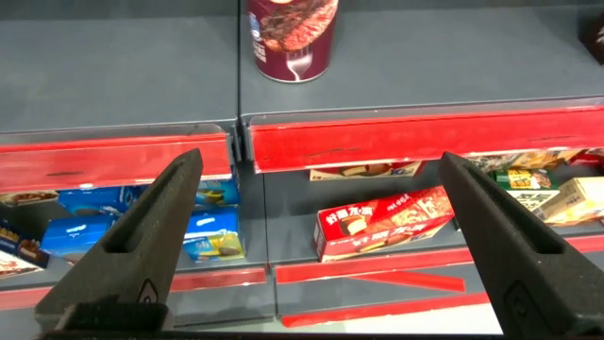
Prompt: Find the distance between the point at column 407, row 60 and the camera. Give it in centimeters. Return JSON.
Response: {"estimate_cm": 26.2}

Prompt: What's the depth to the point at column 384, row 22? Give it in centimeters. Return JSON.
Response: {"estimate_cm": 28.8}

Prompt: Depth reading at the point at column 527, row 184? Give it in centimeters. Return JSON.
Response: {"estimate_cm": 47.3}

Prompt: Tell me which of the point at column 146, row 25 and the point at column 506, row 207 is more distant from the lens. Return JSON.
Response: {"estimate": "point at column 146, row 25"}

